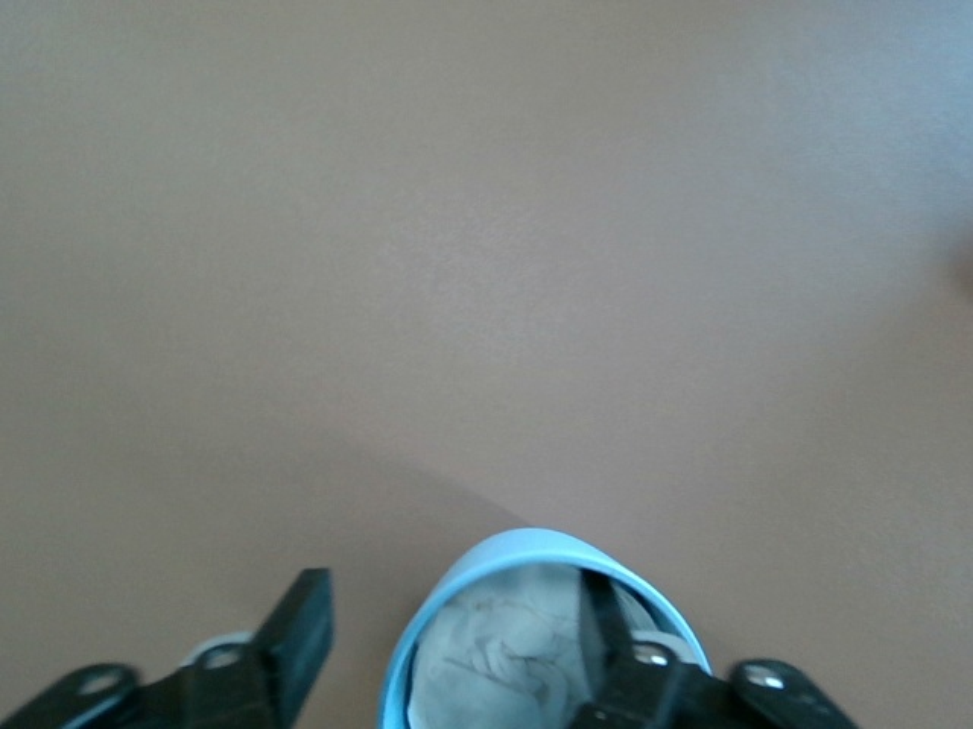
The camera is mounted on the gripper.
Question: How far laterally do the gripper fingers have to travel to be aligned with the light blue cup @ 535,640, in centimeters? Tell me briefly.
Answer: Looks like 2.2 cm to the right.

